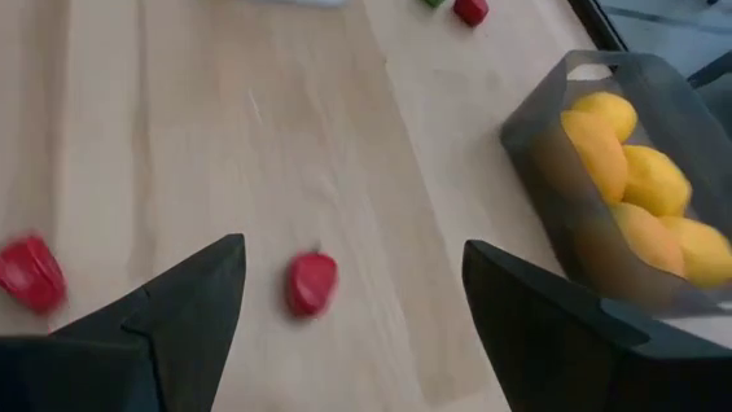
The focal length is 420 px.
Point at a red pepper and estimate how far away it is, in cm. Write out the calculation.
Pixel: (22, 264)
Opposite edges: (8, 244), (48, 312)
Apparent size = √((48 - 8)² + (312 - 244)²) = 79 px
Physical size ≈ 3.6 cm
Depth = focal length × physical size / apparent size = 420 × 3.6 / 79 = 19.1 cm
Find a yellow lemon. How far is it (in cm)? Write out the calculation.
Pixel: (600, 103)
Opposite edges: (586, 96), (634, 128)
Apparent size = √((634 - 586)² + (128 - 96)²) = 58 px
Physical size ≈ 4.8 cm
Depth = focal length × physical size / apparent size = 420 × 4.8 / 58 = 34.8 cm
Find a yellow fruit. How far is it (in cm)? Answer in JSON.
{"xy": [658, 187], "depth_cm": 32.4}
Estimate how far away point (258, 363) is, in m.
0.221
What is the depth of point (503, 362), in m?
0.087
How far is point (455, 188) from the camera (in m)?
0.320
